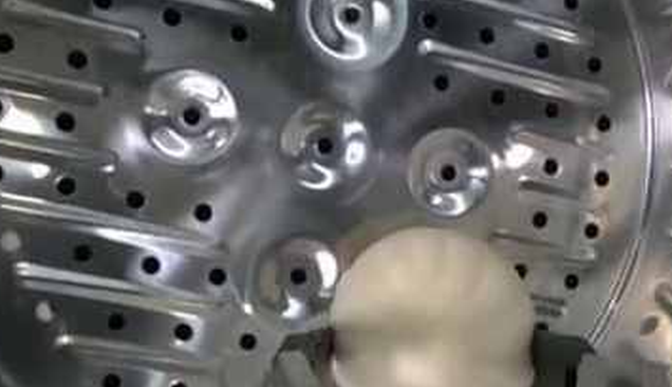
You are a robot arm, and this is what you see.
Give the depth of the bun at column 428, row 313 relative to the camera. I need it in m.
0.226 m
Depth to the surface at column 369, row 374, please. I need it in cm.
22.8 cm
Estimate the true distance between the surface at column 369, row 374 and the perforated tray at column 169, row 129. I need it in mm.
117 mm
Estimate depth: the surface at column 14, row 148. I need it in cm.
23.8 cm
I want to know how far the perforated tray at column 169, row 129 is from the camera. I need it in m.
0.243 m
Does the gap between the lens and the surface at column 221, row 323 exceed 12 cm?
Yes
